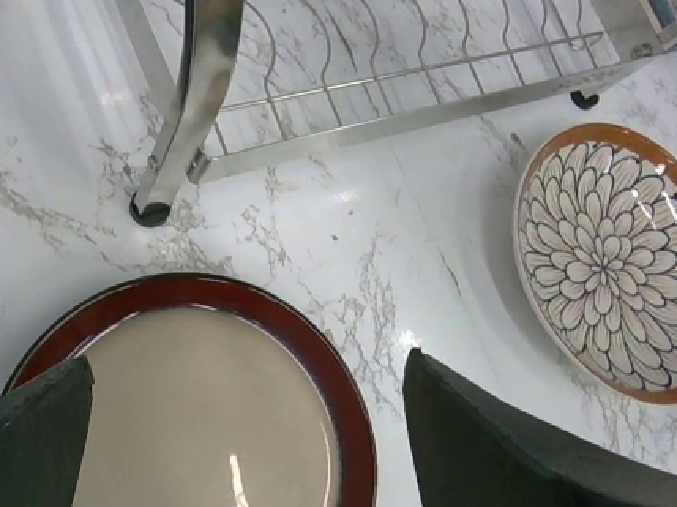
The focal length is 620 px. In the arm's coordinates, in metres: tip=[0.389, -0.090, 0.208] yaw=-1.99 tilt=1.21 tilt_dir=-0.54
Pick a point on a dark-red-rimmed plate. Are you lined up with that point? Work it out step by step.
Dark-red-rimmed plate: at (223, 504)
Where the gripper would land if lowered straight down: (144, 437)
Offset right in the picture ≈ 0.044 m
Offset up in the picture ≈ -0.035 m
Picture right, in the arm's axes = (cos(yaw), sin(yaw)) = (cos(-1.99), sin(-1.99)) = (-0.407, -0.913)
Picture up, in the arm's axes = (-sin(yaw), cos(yaw)) = (0.913, -0.407)
Move = offset right × picture right + offset up × picture up = 0.044 × (-0.407, -0.913) + (-0.035) × (0.913, -0.407) = (-0.050, -0.026) m
New position = tip + move = (0.389, -0.090) + (-0.050, -0.026) = (0.339, -0.116) m
Length of the move = √((-0.050)² + (-0.026)²) = 0.056 m
Lined up (within 0.02 m)? 0.056 ≥ 0.02, so no
